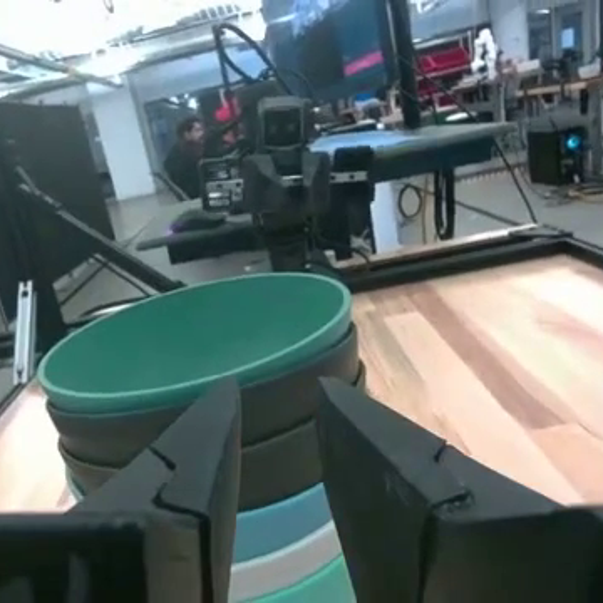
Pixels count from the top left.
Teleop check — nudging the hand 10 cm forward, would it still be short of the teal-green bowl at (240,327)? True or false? true
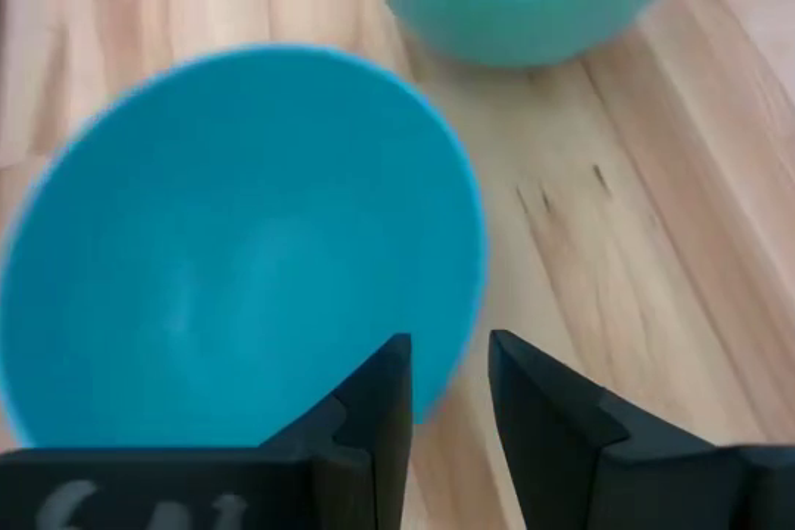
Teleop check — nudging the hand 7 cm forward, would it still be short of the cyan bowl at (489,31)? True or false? true
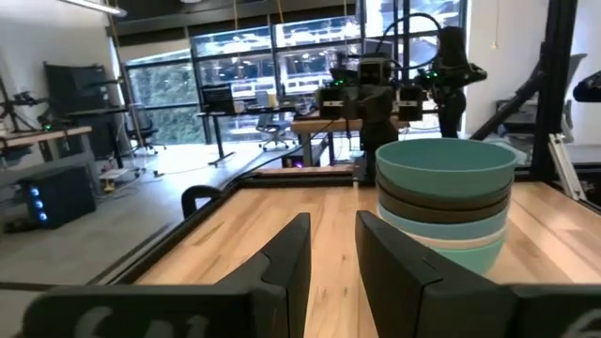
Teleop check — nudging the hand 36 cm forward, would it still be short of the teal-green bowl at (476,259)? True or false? false
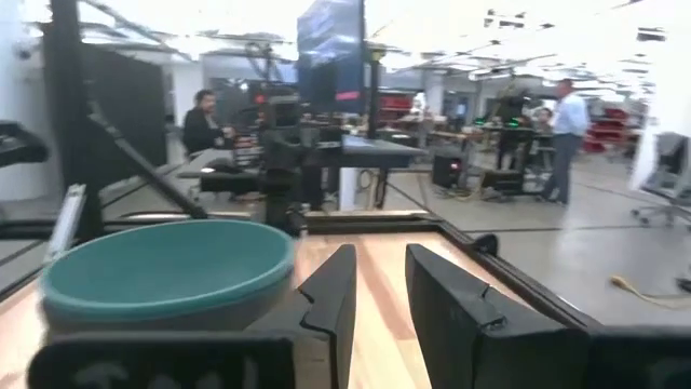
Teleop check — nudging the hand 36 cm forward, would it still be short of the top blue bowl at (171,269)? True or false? false
